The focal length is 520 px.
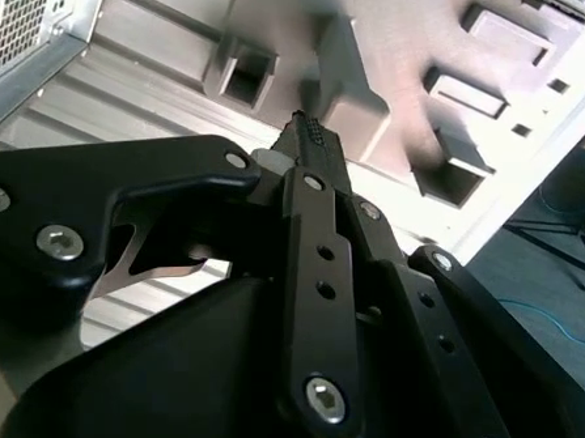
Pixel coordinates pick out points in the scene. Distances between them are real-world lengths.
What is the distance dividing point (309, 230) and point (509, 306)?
68.31 inches

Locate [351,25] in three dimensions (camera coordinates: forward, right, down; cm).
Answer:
(33.3, 3.9, -12.7)

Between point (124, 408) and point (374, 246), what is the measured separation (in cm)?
6.8

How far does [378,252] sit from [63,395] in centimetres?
7.2

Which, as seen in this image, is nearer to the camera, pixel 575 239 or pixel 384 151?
pixel 384 151

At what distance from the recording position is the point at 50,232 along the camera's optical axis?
0.075 meters

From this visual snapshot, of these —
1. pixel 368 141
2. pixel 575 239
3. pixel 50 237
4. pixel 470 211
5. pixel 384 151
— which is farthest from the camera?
pixel 575 239

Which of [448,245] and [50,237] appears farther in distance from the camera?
[448,245]

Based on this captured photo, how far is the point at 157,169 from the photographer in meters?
0.100

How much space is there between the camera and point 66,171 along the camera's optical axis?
8.8 cm

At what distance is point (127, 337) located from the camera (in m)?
0.071

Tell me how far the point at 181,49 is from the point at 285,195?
0.274 m

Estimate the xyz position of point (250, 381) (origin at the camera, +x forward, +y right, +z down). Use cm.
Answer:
(7.4, -0.6, 2.2)

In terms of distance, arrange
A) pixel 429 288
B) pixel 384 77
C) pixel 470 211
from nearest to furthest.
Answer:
pixel 429 288, pixel 384 77, pixel 470 211

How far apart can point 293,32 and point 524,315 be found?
5.268 ft

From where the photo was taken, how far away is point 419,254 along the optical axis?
0.125 metres

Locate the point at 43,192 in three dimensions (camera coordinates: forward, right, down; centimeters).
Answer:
(8.1, -4.0, -0.4)

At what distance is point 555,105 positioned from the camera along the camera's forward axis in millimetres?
378

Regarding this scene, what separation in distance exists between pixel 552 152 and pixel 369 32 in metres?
0.176

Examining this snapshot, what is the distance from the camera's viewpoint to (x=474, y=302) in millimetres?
115

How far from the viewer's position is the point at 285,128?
16.3 centimetres

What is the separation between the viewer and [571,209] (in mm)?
1419

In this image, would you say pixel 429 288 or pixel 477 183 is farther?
pixel 477 183
